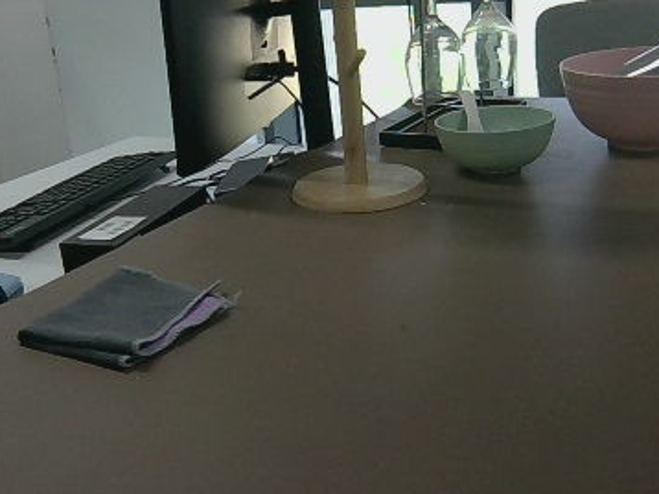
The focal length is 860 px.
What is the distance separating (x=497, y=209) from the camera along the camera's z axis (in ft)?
2.817

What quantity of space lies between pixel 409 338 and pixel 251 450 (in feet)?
0.537

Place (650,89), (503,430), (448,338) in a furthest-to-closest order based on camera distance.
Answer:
(650,89)
(448,338)
(503,430)

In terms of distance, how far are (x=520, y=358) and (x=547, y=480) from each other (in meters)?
0.131

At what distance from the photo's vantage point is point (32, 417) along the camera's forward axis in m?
0.552

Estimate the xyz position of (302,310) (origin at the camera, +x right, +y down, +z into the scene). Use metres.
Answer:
(-0.021, 0.049, 0.673)

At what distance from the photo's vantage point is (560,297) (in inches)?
25.77

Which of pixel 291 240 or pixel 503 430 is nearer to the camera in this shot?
pixel 503 430

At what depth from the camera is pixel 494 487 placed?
0.449m

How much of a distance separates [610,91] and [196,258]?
1.623ft

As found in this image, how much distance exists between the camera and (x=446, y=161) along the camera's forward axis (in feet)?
3.416

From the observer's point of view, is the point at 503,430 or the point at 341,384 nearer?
the point at 503,430

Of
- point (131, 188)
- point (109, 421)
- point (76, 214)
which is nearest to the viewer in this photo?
point (109, 421)

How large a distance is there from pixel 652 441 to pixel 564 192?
44.9 cm

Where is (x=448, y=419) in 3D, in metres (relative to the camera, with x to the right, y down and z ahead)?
(0.069, 0.100, 0.511)

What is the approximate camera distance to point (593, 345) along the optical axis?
58.0 cm

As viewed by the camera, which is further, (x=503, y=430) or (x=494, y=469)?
(x=503, y=430)

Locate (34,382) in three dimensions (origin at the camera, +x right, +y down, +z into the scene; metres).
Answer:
(-0.207, 0.095, 0.598)

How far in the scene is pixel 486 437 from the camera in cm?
49.2

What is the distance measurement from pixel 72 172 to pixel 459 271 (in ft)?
3.420

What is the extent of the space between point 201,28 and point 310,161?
0.224 meters

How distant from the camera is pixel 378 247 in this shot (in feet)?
2.574

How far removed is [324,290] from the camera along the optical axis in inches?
27.73
